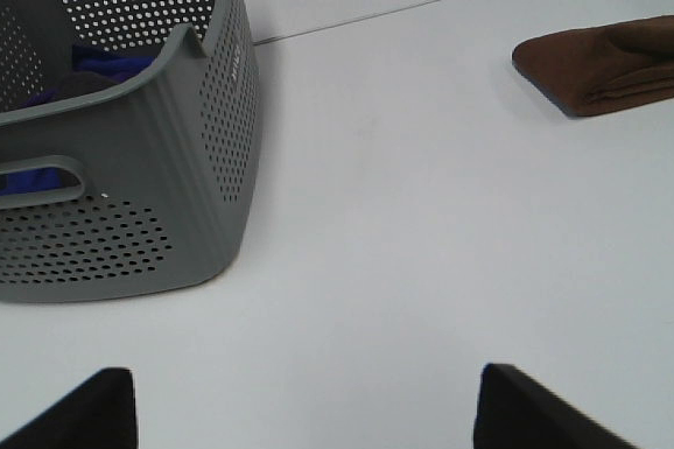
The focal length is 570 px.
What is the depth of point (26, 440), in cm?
8.7
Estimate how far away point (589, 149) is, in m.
0.500
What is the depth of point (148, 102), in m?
0.318
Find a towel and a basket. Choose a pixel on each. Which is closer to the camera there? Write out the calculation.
Towel: at (604, 67), depth ≈ 51.1 cm
Basket: at (133, 221), depth ≈ 38.4 cm
Compare the depths: 38.4 < 51.1
Closer to the camera: basket
